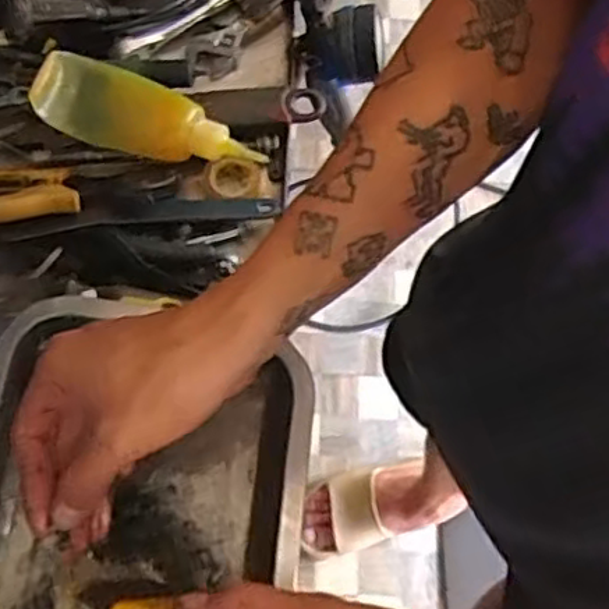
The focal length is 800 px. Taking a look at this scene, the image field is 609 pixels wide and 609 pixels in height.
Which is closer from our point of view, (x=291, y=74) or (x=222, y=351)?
(x=222, y=351)

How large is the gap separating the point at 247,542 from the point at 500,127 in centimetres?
28.2

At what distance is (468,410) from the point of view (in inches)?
20.37

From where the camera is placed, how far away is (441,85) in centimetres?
38.7

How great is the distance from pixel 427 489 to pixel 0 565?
0.921m

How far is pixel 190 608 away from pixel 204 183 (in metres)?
0.293

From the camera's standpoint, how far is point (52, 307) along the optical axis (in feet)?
1.581

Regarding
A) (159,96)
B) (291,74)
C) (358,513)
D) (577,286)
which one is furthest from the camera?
(358,513)

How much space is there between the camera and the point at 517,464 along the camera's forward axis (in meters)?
0.492

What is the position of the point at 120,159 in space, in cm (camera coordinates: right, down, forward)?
(-13.4, -10.6, 56.7)

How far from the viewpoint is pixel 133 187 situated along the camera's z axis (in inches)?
21.88

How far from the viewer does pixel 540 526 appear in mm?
520

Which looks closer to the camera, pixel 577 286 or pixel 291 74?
pixel 577 286

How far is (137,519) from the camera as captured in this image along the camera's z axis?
19.61 inches

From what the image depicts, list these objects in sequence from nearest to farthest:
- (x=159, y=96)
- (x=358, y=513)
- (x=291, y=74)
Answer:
(x=159, y=96), (x=291, y=74), (x=358, y=513)

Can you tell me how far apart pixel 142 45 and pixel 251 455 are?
317 mm

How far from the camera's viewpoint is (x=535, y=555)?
55.4 centimetres

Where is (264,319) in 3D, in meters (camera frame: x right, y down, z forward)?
(-0.020, 0.005, 0.393)

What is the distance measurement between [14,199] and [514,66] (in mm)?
330

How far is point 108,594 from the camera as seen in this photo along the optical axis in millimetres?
436

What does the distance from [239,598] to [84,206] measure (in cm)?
28.1

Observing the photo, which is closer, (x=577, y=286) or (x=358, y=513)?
(x=577, y=286)

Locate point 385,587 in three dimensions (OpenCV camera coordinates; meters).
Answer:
(0.120, 0.422, 1.370)
